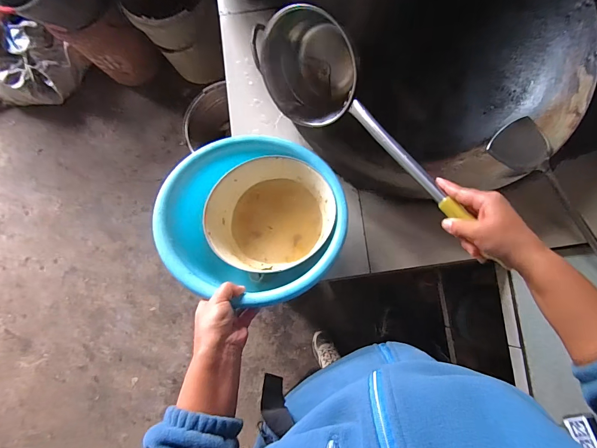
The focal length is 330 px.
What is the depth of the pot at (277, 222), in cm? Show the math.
Edge pixels: (203, 214), (336, 214)
Actual size ≈ 22.9 cm
Size in pixels = 336 - 203 = 133 px
Distance from the camera = focal length × actual size / size in pixels = 330 × 22.9 / 133 = 56.8 cm
